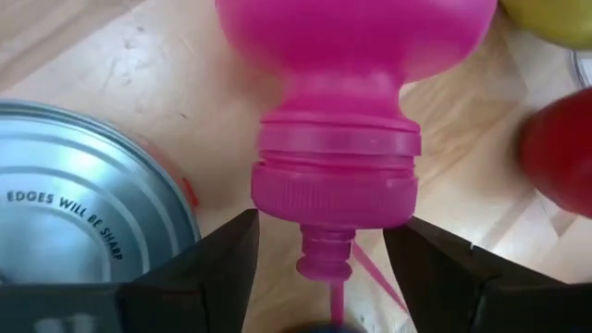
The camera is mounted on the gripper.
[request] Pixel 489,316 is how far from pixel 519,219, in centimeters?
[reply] approx. 13.9 centimeters
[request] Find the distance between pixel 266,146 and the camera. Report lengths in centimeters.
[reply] approx. 7.8 centimeters
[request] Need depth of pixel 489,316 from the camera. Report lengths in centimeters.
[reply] approx. 5.7 centimeters
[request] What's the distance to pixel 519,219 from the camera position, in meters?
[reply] approx. 0.166 meters
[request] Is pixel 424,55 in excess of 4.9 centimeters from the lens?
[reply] yep
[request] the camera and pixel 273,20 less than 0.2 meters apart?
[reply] yep
